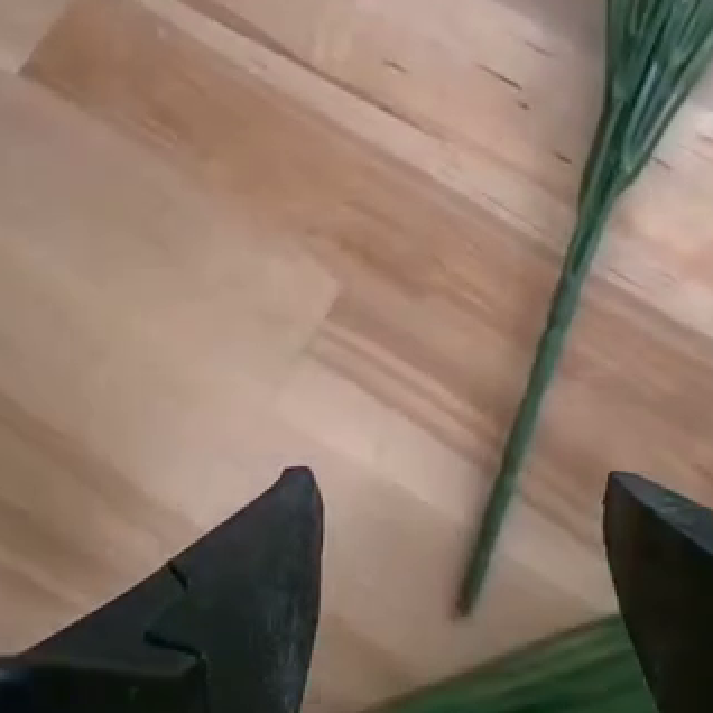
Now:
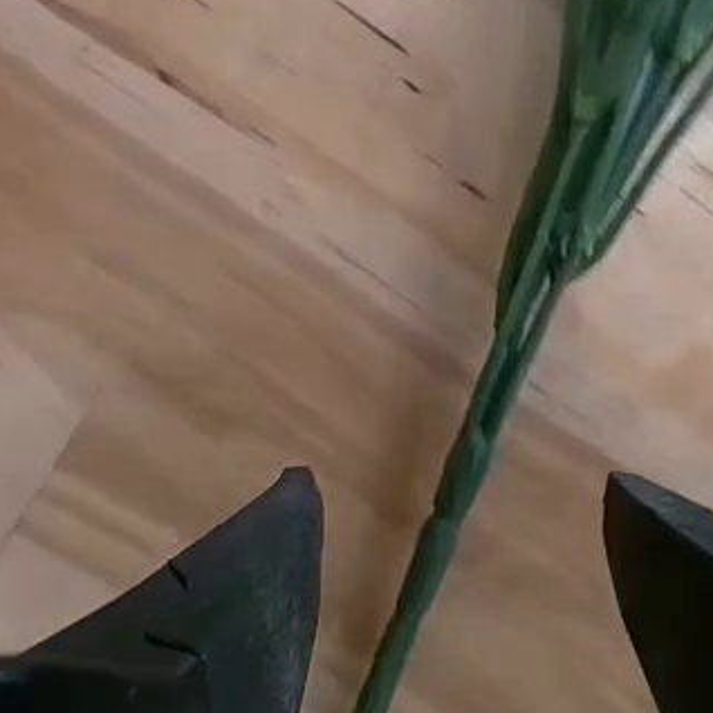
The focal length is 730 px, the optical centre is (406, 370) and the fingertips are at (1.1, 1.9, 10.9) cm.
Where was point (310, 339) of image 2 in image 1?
[471, 245]
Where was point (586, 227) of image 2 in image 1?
[625, 157]
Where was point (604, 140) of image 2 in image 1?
[632, 109]
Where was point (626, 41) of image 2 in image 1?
[638, 56]
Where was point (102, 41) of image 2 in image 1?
[354, 95]
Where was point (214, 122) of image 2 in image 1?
[413, 131]
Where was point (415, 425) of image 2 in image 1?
[534, 290]
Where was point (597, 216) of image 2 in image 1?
[632, 151]
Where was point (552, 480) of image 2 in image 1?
[620, 321]
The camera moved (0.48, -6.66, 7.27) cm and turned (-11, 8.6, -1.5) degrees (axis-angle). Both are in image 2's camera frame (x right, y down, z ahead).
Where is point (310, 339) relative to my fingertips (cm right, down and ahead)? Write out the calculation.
In image 1: (471, 245)
Lens distortion: small
With the camera's turn undone = (471, 245) rotated by (11, -8.6, 1.5) degrees = (367, 95)
Disparity in y = 95 - 339 = -244 px
Pixels from centre = 95 - 370 = -275 px
Depth = (focal length * move down - pixels from centre * move ahead) / disparity = (730 * (-6.66) - (-275) * 7.27) / (-244) = (-4861.8 - (-1999.25)) / (-244) = -2862.55 / (-244) = 11.7 cm
Right of the camera = (x - centre x) * depth / focal length = (310 - 406) * 11.7 / 730 = -1.5 cm
Down from the camera = (y - centre y) * depth / focal length = (339 - 370) * 11.7 / 730 = -0.5 cm
From the fingertips = (right, down, depth) - fingertips = (-1.5, -0.5, 11.7) - (1.1, 1.9, 10.9) = (-2.6, -2.4, 0.8) cm
Between the fingers? no
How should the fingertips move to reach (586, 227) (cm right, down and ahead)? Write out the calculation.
In image 1: (625, 157)
Lens distortion: small
With the camera's turn undone = (625, 157) rotated by (11, -8.6, 1.5) degrees = (529, 9)
Disparity in y = 9 - 227 = -218 px
Pixels from centre = 9 - 370 = -361 px
Depth = (focal length * move down - pixels from centre * move ahead) / disparity = (730 * (-6.66) - (-361) * 7.27) / (-218) = (-4861.8 - (-2624.47)) / (-218) = -2237.33 / (-218) = 10.3 cm
Right of the camera = (x - centre x) * depth / focal length = (586 - 406) * 10.3 / 730 = 2.5 cm
Down from the camera = (y - centre y) * depth / focal length = (227 - 370) * 10.3 / 730 = -2.0 cm
From the fingertips = (right, down, depth) - fingertips = (2.5, -2.0, 10.3) - (1.1, 1.9, 10.9) = (1.4, -3.9, -0.6) cm
Between the fingers? no
